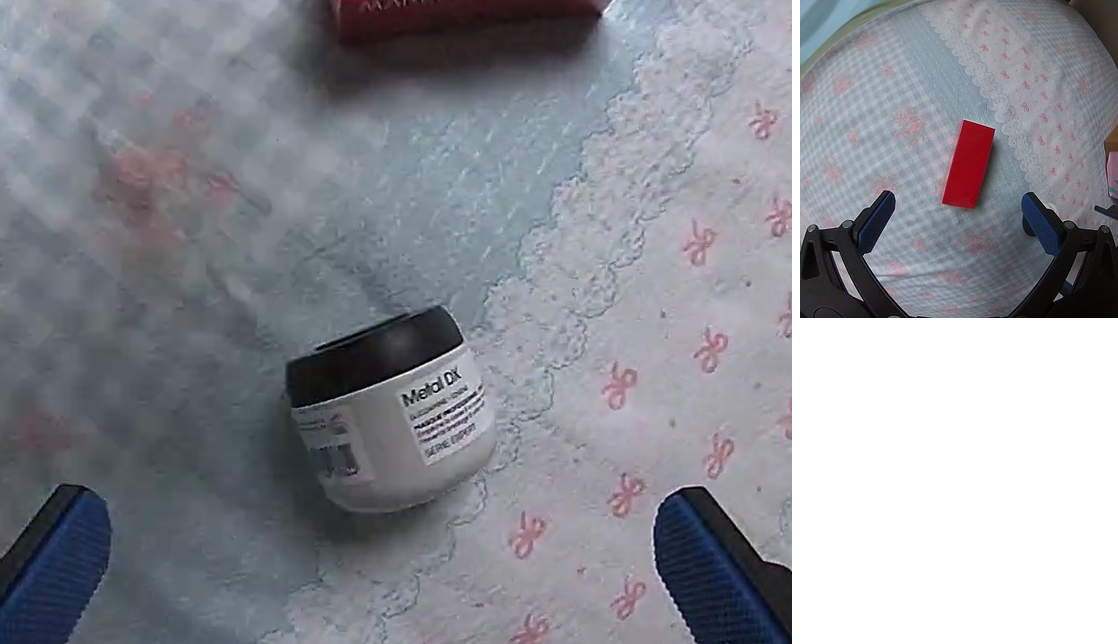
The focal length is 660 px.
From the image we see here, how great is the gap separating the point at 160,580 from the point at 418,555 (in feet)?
0.30

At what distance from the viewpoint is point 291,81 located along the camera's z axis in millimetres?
217

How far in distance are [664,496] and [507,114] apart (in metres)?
0.15

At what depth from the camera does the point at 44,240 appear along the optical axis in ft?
0.68

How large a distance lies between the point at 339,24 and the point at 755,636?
20.5 cm

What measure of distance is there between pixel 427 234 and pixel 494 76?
0.07 m

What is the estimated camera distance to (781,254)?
0.729 ft

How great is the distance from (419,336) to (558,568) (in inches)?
4.18

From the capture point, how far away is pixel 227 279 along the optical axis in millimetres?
213

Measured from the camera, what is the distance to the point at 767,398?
21.9 centimetres

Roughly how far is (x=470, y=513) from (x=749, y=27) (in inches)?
8.91

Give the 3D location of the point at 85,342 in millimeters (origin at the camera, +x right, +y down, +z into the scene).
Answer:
(-107, 7, 208)

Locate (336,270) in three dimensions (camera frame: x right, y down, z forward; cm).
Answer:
(-2.0, -1.7, 21.6)

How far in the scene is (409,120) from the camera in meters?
0.22

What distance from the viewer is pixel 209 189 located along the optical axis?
0.21 m

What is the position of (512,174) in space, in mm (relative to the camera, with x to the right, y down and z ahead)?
(40, -51, 221)

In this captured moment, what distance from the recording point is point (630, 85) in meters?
0.22

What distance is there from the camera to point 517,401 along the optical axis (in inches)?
8.57
